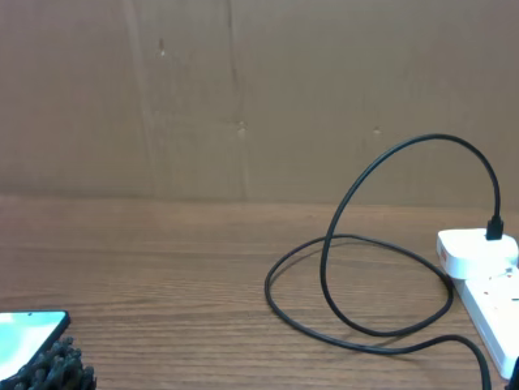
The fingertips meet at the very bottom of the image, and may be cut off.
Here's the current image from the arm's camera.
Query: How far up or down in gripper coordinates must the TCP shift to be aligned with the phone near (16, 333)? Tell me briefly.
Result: It's 0.174 meters down in the gripper's frame.
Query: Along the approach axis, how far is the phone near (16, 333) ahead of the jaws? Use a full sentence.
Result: Projected onto the approach axis, the distance from the fingertips to the phone near (16, 333) comes to 0.221 meters.
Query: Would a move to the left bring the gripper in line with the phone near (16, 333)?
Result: yes
